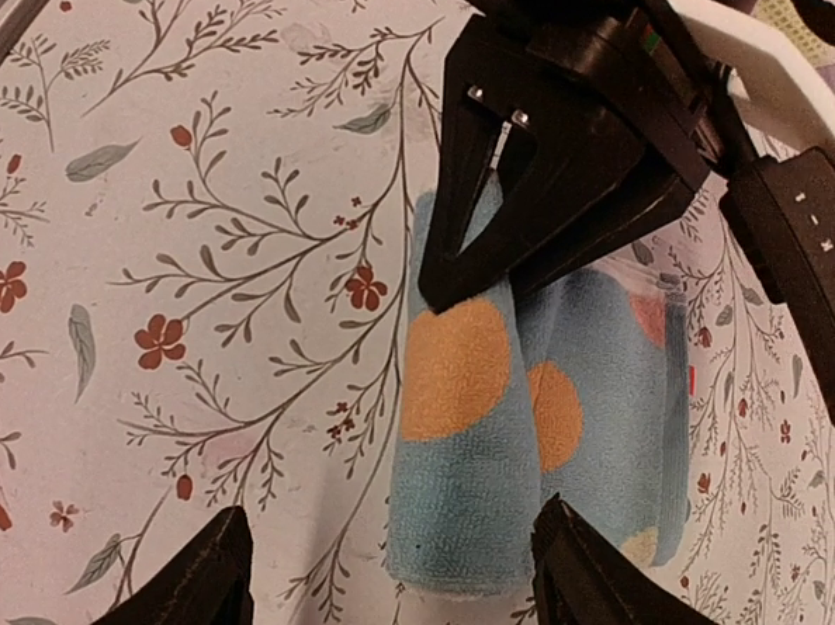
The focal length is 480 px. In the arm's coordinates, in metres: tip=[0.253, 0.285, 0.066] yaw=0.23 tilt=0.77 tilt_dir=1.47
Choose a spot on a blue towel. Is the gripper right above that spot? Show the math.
Blue towel: pixel (548, 393)
Spot straight below the gripper: (339, 492)
Error right in the image ~ 0.078 m
Error up in the image ~ 0.030 m
Image right, in the arm's axes = (cos(yaw), sin(yaw)) = (cos(0.23), sin(0.23)) = (0.974, 0.228)
Image up, in the arm's axes = (-sin(yaw), cos(yaw)) = (-0.228, 0.974)
Move = error right * image right + error up * image up = 0.078 * (0.974, 0.228) + 0.030 * (-0.228, 0.974) = (0.069, 0.047) m
Target = tip + move = (0.253, 0.285) + (0.069, 0.047) = (0.322, 0.332) m
Length of the move = sqrt(0.069**2 + 0.047**2) = 0.083 m
Lined up (within 0.02 m)? 0.083 >= 0.02, so no
